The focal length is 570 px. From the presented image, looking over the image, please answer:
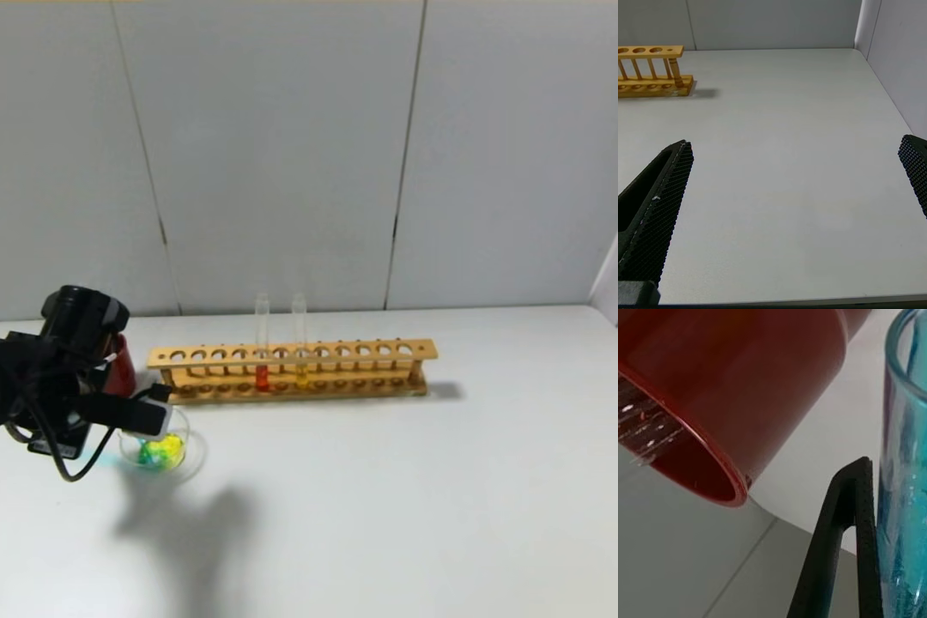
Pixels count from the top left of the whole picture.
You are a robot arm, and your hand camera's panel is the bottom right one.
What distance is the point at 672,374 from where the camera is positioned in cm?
16.3

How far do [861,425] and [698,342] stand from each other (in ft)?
0.521

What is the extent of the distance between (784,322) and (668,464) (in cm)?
8.2

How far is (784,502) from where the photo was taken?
1.698 feet

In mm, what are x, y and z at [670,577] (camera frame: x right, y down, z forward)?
(-88, 102, 522)

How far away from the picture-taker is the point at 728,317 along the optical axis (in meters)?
0.173

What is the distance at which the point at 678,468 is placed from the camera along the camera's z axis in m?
0.232

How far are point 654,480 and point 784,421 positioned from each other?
0.305 metres

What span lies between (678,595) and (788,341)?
0.400 meters

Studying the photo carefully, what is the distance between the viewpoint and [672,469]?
0.232 m

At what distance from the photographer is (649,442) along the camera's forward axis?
0.745ft

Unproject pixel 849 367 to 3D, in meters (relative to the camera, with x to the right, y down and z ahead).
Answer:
(0.037, -0.045, 0.271)

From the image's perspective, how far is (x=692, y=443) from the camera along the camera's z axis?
234 mm

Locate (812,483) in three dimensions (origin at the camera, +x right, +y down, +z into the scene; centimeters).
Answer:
(3.1, 1.6, 43.1)

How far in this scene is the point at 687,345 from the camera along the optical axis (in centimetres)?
16.7

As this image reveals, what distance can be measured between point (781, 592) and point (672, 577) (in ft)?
0.589

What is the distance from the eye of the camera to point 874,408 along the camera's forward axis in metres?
0.285
